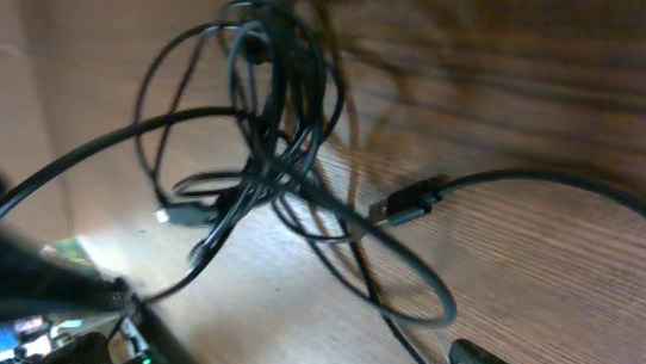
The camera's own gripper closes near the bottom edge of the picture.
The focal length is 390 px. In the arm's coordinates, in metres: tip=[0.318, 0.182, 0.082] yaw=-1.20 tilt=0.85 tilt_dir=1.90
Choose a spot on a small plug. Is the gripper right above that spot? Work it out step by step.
Small plug: pixel (408, 204)
Spot straight below the gripper: (463, 242)
Gap right in the picture ≈ -0.023 m
Gap up in the picture ≈ 0.011 m
Picture right, in the arm's axes = (cos(yaw), sin(yaw)) = (cos(-1.20), sin(-1.20)) = (0.362, -0.932)
Picture up, in the arm's axes = (-sin(yaw), cos(yaw)) = (0.932, 0.362)
Move = gap right × picture right + gap up × picture up = -0.023 × (0.362, -0.932) + 0.011 × (0.932, 0.362) = (0.002, 0.025) m
New position = tip + move = (0.318, 0.182) + (0.002, 0.025) = (0.320, 0.207) m
Distance to move = √(0.002² + 0.025²) = 0.025 m
Lined up (within 0.02 m)? 0.025 ≥ 0.02, so no
